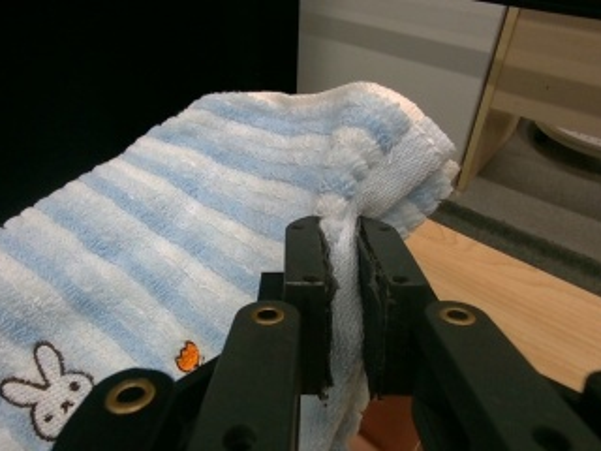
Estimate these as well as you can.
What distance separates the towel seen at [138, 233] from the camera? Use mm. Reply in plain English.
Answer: That's 138 mm.
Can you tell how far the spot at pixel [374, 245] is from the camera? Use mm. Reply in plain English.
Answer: Close to 91 mm.
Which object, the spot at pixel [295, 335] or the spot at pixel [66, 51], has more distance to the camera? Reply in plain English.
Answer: the spot at pixel [66, 51]
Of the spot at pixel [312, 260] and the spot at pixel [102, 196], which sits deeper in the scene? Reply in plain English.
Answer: The spot at pixel [102, 196], it's more distant.
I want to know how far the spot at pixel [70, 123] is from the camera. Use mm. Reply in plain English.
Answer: 1052 mm or so.
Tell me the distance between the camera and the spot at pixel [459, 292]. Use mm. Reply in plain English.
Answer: Around 358 mm.
